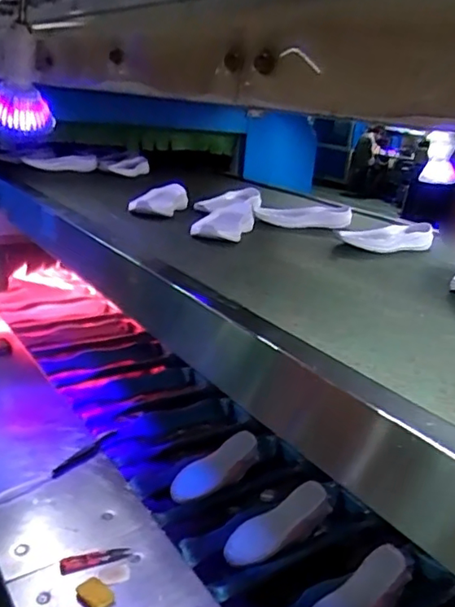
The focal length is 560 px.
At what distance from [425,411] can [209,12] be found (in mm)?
361

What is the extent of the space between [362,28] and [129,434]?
46.63 inches

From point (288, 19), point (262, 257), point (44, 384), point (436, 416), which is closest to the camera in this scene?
point (288, 19)

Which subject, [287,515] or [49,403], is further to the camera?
[49,403]

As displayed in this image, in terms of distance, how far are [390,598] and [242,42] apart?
2.535ft

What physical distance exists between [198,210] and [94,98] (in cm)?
57.3

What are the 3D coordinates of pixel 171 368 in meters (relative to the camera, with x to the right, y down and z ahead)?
(-0.164, 0.192, 1.641)

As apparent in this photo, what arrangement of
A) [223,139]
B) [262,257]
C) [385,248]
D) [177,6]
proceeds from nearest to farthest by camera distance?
[177,6], [262,257], [385,248], [223,139]

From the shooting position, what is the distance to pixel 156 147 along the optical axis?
1920 millimetres

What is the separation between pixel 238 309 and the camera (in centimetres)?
68.4

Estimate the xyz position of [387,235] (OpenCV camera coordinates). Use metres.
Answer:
(0.332, -0.139, 1.164)

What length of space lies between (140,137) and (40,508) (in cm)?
127.8

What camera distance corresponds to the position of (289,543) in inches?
36.15

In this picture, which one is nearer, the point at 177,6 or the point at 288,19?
the point at 288,19

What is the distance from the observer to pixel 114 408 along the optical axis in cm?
145.2

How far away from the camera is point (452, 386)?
52.5cm

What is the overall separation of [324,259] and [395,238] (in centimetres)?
21.5

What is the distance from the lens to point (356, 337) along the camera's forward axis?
651 mm

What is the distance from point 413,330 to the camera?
0.686m

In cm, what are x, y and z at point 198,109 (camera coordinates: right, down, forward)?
(-8.9, -59.7, 179.9)

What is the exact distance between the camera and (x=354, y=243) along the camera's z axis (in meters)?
1.130

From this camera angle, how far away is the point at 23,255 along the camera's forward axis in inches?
67.45

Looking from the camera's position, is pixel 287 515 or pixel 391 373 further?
pixel 287 515
